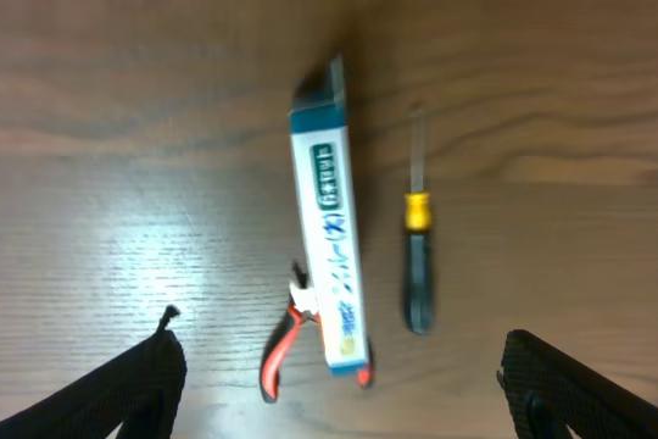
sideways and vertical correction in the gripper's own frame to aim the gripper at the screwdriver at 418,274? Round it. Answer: 5 cm right / 7 cm down.
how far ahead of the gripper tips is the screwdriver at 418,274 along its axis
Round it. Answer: 14 cm.
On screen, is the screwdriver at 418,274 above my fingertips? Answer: Yes.
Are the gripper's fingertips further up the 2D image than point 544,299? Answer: No.
